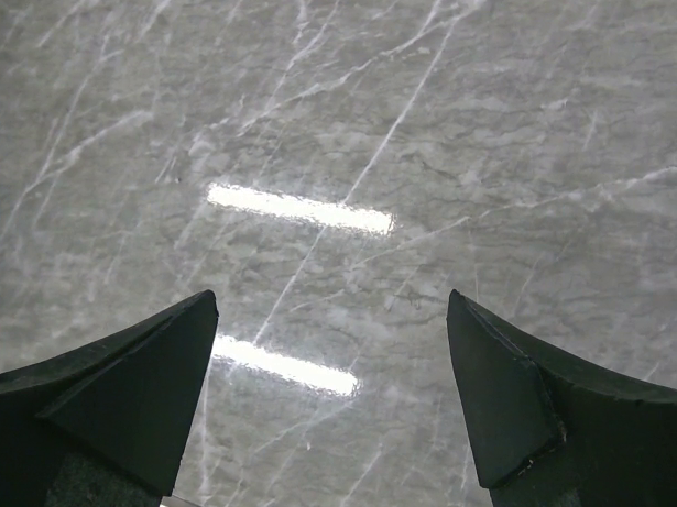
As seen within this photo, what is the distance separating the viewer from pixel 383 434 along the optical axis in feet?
1.02

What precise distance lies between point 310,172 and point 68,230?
9.62 inches

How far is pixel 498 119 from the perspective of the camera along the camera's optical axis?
12.15 inches

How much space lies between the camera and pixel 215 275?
36.0 centimetres

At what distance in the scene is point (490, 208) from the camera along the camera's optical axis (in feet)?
1.00

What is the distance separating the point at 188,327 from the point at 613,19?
0.34m

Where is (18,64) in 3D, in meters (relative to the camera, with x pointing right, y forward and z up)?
(-0.331, 0.446, 0.196)

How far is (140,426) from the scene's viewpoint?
3.80 inches

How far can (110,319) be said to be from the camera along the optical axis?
38.5 cm

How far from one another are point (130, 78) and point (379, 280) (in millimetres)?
302

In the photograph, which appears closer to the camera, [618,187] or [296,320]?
[618,187]

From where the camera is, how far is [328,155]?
342 millimetres

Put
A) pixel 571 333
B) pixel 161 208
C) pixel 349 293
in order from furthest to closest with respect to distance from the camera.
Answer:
pixel 161 208 > pixel 349 293 > pixel 571 333

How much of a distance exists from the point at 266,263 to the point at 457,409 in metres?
0.18

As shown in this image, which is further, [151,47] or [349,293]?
[151,47]

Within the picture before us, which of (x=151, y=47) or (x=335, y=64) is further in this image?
(x=151, y=47)

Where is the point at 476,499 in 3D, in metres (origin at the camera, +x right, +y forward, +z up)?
(0.093, 0.291, -0.167)

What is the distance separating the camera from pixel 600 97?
11.47 inches

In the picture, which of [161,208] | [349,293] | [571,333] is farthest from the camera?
[161,208]

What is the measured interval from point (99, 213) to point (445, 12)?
0.34m

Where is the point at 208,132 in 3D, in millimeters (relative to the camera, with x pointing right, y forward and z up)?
(-112, 375, 105)

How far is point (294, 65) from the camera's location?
1.173 ft

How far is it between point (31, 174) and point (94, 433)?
0.45 metres
